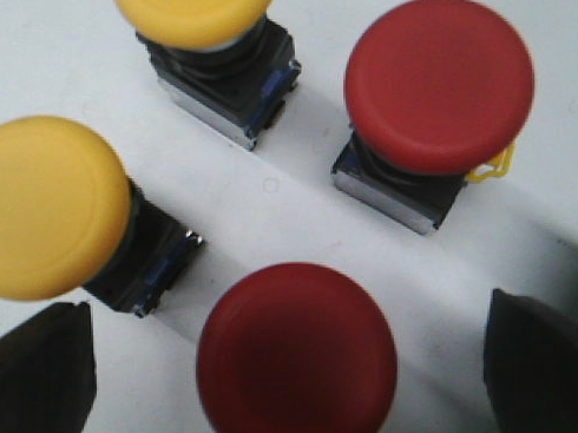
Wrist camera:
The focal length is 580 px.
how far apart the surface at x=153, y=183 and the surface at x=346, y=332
0.109 m.

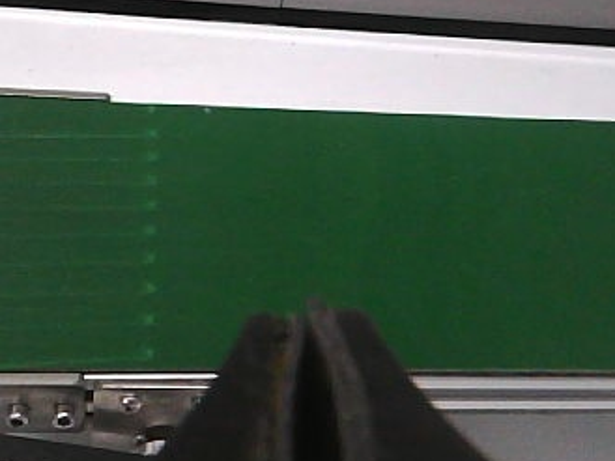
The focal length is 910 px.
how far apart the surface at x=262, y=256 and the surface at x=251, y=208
0.028 m.

